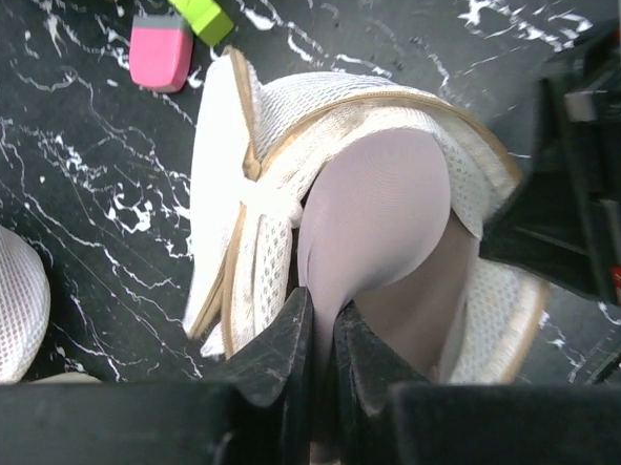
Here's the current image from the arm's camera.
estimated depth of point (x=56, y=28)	395 millimetres.
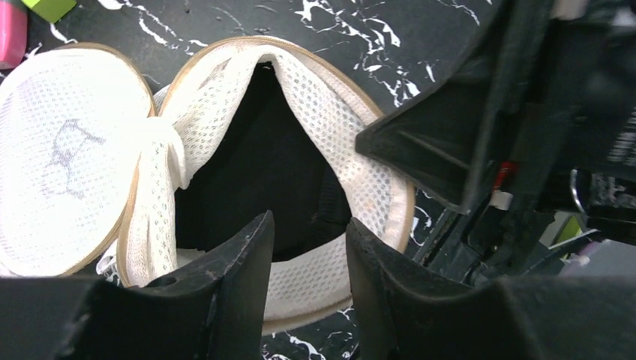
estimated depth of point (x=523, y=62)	112 millimetres.
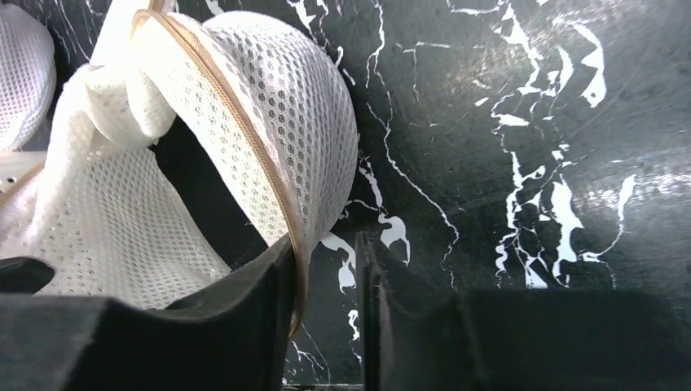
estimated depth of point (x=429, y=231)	195 millimetres.
